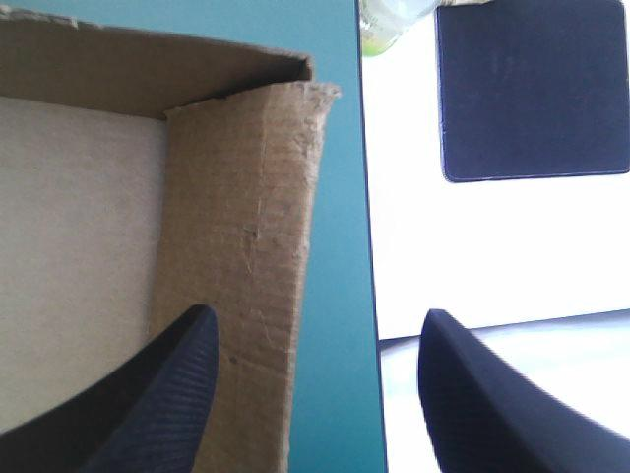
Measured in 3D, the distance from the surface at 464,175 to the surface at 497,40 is 11cm.
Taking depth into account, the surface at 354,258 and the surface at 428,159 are 14cm apart.
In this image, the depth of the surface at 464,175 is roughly 39cm.
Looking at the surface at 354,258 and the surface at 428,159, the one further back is the surface at 428,159.
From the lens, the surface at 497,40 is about 40cm away.
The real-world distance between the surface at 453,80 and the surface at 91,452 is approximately 38cm.
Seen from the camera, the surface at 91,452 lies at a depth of 6cm.
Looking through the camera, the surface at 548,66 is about 41cm away.
